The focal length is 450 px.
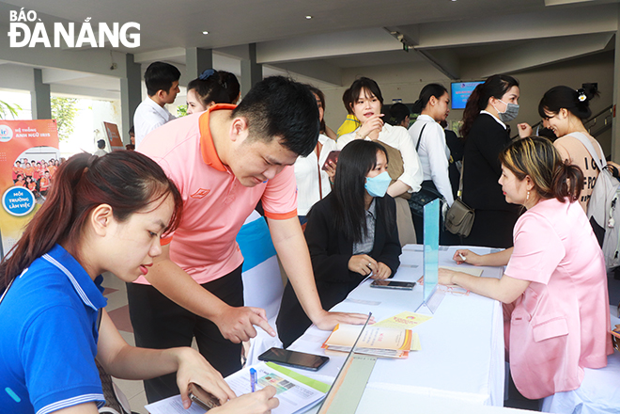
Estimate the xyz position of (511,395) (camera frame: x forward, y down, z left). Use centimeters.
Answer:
(189, 79, -85)

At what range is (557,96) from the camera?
2.60m

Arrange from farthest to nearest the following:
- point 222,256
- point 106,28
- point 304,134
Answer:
point 106,28 > point 222,256 > point 304,134

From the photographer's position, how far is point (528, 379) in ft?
4.77

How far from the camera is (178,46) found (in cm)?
816

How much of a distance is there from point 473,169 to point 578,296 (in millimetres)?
1224

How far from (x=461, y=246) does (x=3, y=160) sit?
2902 mm

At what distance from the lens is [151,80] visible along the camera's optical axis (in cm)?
267

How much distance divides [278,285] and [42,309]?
1449mm

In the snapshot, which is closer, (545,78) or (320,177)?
(320,177)

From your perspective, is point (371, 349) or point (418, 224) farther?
point (418, 224)

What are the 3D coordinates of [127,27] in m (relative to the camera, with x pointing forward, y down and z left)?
(6.91, -2.75, 2.80)

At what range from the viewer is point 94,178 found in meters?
0.74

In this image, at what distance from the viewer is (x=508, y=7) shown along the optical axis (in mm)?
5746

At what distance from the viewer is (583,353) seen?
1.41 metres

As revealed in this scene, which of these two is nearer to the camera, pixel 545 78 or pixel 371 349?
pixel 371 349

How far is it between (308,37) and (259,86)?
7.82m

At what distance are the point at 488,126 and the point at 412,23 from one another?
4426mm

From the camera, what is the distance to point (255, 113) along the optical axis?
1002 mm

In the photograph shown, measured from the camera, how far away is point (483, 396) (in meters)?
0.85

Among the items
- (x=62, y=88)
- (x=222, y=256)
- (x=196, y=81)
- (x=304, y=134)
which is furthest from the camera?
(x=62, y=88)

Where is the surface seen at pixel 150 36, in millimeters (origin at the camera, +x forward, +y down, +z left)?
(7242, -2744, 2563)

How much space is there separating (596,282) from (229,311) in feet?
3.88
